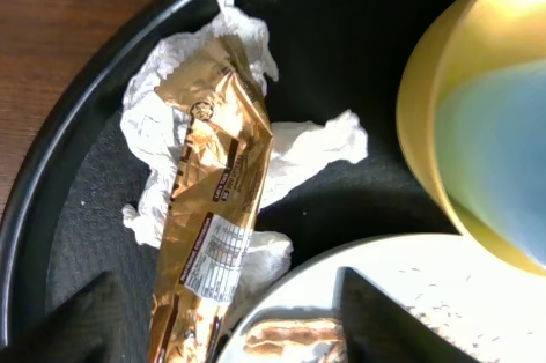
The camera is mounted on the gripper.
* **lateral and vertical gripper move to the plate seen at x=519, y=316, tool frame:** right by 14.2 centimeters, down by 7.8 centimeters
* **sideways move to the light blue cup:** right by 7.9 centimeters
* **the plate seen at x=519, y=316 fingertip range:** 17.2 centimeters
